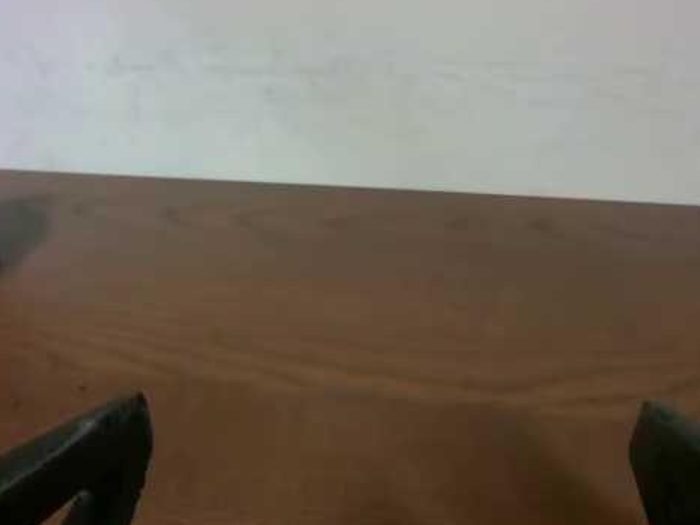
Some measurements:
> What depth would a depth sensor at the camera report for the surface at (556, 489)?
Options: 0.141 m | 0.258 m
0.258 m
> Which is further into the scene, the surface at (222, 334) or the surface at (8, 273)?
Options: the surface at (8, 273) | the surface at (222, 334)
the surface at (8, 273)
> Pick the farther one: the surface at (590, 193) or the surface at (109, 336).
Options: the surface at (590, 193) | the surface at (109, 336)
the surface at (590, 193)
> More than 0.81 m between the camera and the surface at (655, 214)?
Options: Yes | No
No
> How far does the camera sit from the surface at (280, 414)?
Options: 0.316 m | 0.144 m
0.316 m
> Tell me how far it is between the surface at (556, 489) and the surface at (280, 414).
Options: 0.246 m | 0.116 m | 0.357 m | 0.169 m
0.169 m
